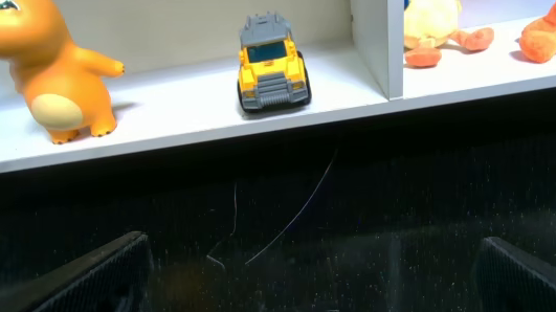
How far away does the spot at pixel (x=553, y=9) sit from the point where this was shot? Round it.
30cm
the depth at the spot at pixel (x=473, y=301)? Round it.
23cm
depth check: the divider at (x=375, y=27) beyond the spot at pixel (x=175, y=173)? Write 1 for yes and 0 for no.
0
